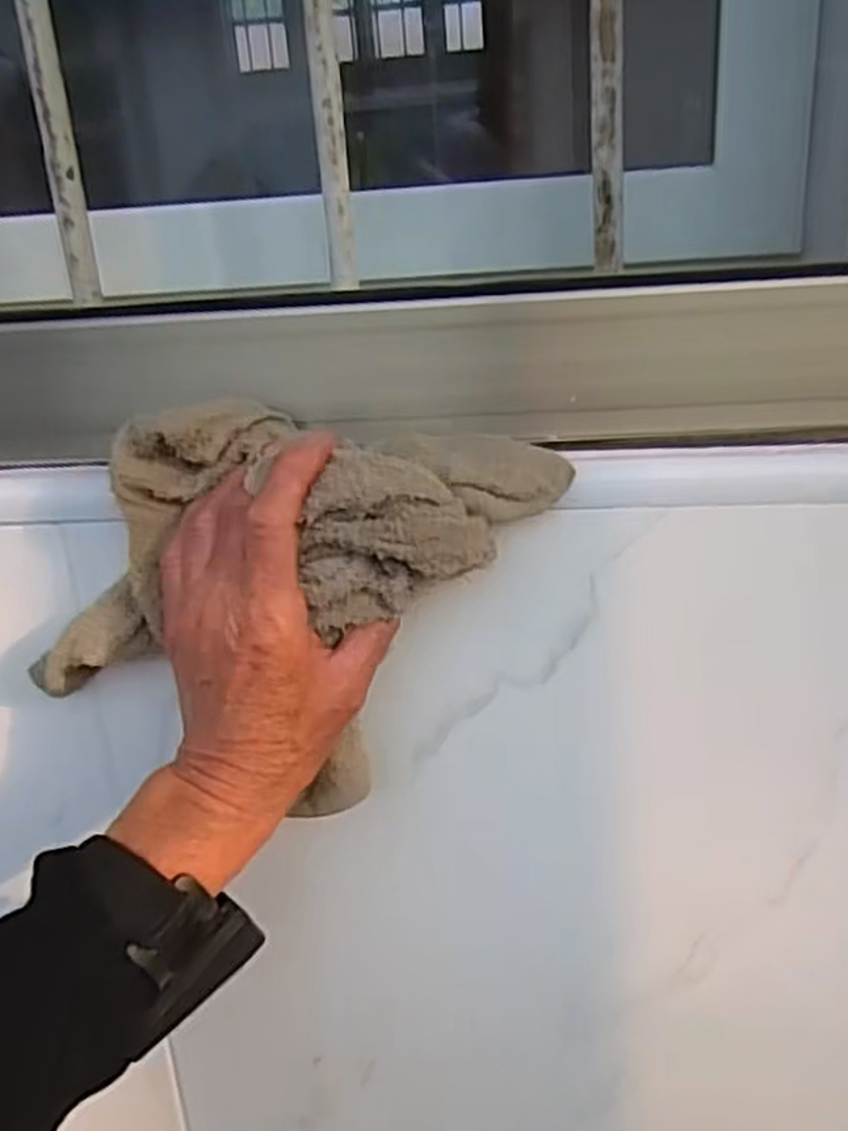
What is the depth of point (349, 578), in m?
0.362
